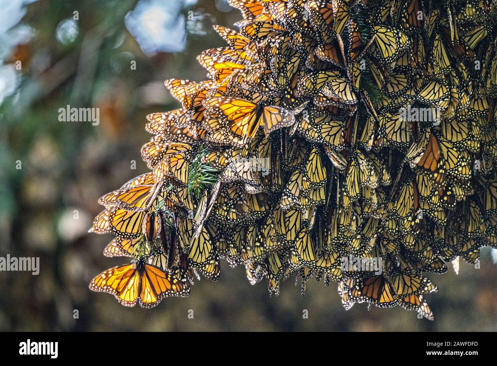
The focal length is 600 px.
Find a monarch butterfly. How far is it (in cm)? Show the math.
Pixel: (139, 284)
Endpoints: (91, 281), (189, 288)
Size in the image = √((189 - 91)² + (288 - 281)²) = 98 px
True size ≈ 9.2 cm
Distance = focal length × true size / size in the image = 600 × 9.2 / 98 = 56.3 cm
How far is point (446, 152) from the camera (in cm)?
54.1
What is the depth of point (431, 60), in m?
0.542
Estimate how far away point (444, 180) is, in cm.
54.3
